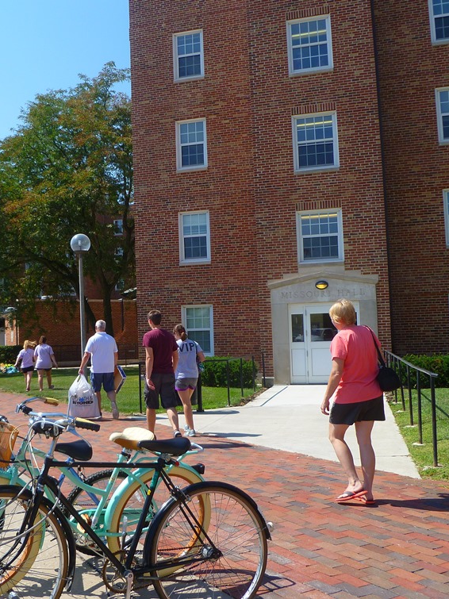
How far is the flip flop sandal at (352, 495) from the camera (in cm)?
533.0
